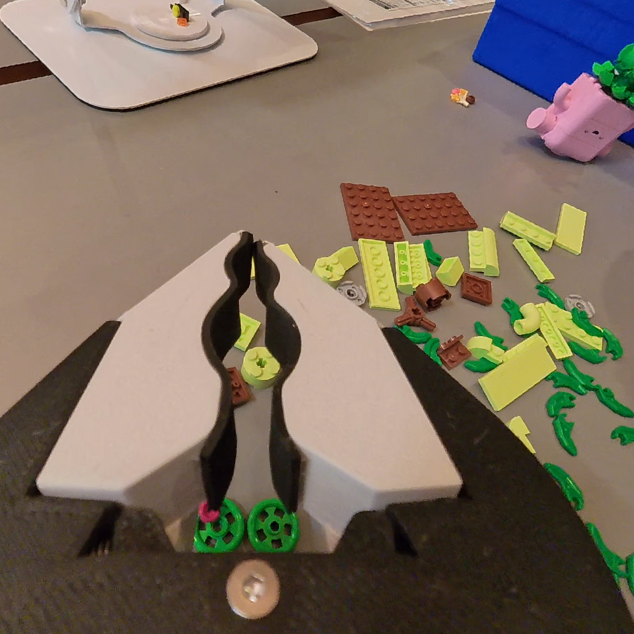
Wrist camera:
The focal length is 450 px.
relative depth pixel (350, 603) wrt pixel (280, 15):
-36.2 cm.
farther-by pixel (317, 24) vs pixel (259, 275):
30.0 cm.
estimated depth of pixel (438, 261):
27.1 cm.
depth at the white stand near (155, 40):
31.9 cm.
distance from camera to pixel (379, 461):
7.2 cm.
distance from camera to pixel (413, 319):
23.4 cm.
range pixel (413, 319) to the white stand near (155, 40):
28.9 cm.
